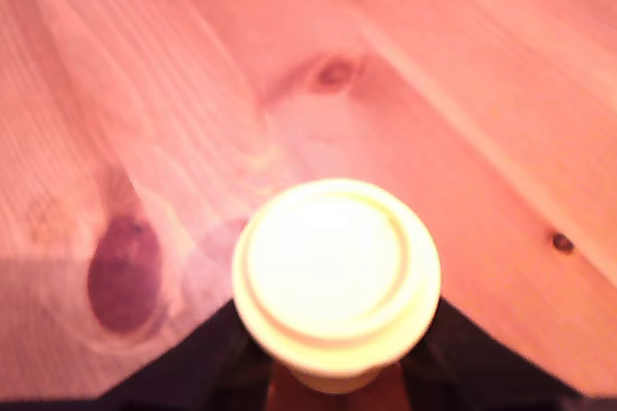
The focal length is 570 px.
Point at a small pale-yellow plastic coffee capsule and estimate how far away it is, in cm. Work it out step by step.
Position in the image: (338, 270)
Opposite edges: (264, 205), (408, 349)
Size in pixels = √((408 − 264)² + (349 − 205)²) = 204 px
Actual size ≈ 3.4 cm
Depth = focal length × actual size / size in pixels = 570 × 3.4 / 204 = 9.5 cm
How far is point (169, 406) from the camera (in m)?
0.07
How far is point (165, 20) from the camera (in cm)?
21.3
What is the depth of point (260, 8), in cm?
21.6
